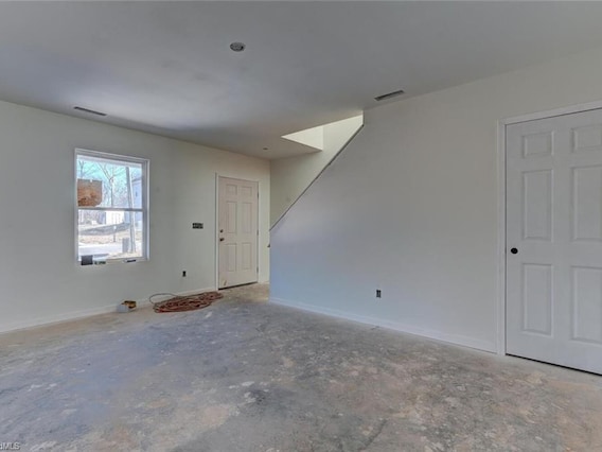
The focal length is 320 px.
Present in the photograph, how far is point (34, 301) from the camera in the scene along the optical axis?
13.0ft

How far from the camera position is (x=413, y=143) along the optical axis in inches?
136

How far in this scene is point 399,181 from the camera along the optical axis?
3598 mm

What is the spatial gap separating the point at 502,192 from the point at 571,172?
52 centimetres

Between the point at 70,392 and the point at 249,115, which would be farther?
the point at 249,115

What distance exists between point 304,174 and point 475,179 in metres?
3.72

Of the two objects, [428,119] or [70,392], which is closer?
[70,392]

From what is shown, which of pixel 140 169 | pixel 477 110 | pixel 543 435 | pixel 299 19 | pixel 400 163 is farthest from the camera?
pixel 140 169

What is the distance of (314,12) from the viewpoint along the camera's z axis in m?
2.06

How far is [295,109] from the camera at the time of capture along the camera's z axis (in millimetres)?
3847

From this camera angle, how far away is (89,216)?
175 inches

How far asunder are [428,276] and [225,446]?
2496 millimetres

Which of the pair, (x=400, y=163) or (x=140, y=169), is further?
(x=140, y=169)

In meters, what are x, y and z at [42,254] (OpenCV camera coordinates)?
(-3.12, 0.34, 4.01)

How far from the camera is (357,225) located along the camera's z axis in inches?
157

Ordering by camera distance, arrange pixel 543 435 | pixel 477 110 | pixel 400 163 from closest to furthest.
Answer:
pixel 543 435 → pixel 477 110 → pixel 400 163

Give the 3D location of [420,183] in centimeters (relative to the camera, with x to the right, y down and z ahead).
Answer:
(131, -47, 343)

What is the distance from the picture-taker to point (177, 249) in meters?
5.36

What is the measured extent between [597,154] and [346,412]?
9.01ft

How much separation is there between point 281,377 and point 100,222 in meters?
3.56

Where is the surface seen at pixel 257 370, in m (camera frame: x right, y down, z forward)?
(-0.36, 1.19, 2.65)

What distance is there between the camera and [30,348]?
127 inches

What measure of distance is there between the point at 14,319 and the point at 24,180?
1.61m
